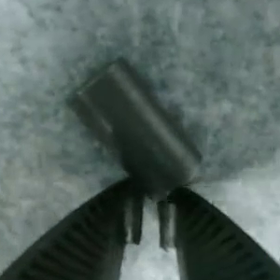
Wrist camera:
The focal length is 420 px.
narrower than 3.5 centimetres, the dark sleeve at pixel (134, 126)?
yes
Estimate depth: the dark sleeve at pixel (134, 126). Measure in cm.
approx. 10.6 centimetres
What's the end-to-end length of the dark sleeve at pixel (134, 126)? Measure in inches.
approx. 1.4 inches
